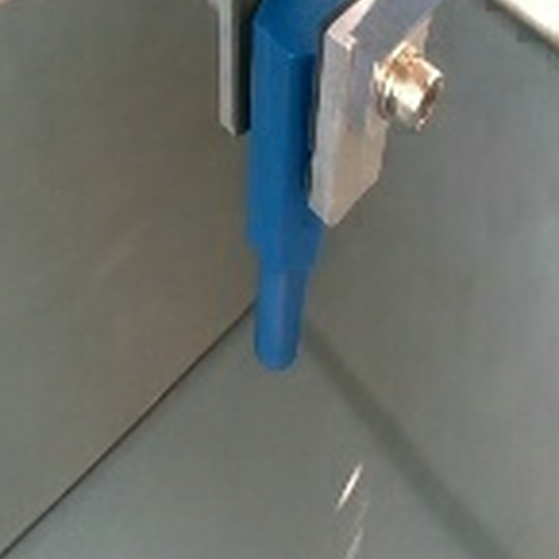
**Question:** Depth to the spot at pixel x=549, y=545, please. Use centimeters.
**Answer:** 35.8

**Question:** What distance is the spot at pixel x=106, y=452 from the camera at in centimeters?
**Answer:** 39.3

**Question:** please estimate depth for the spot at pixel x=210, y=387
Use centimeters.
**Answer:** 41.9

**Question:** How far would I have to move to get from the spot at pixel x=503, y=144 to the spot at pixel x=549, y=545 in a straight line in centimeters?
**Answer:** 18.0

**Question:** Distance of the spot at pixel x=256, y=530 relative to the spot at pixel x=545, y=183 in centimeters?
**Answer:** 23.5

